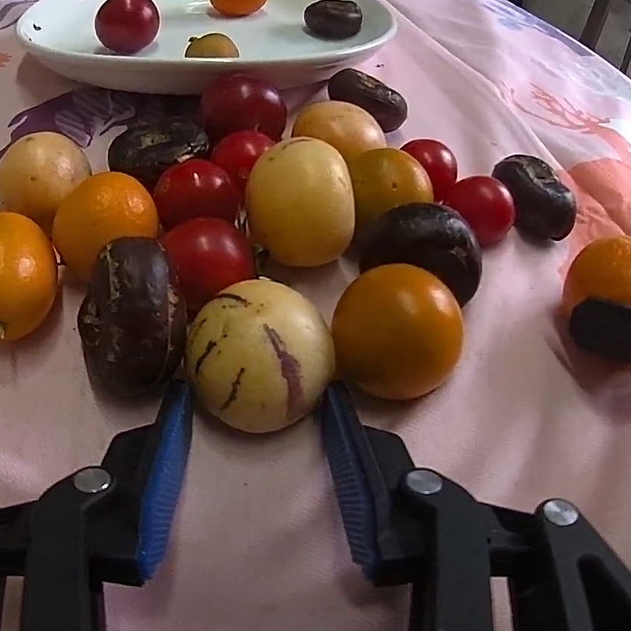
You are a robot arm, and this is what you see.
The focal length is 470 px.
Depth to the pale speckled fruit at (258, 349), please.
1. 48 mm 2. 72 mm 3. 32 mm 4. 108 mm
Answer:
4
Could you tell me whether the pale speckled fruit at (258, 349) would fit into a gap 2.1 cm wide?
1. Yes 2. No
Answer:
2
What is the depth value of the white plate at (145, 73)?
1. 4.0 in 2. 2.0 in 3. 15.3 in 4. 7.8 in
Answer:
4
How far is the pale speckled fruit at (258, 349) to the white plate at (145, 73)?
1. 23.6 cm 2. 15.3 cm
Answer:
2
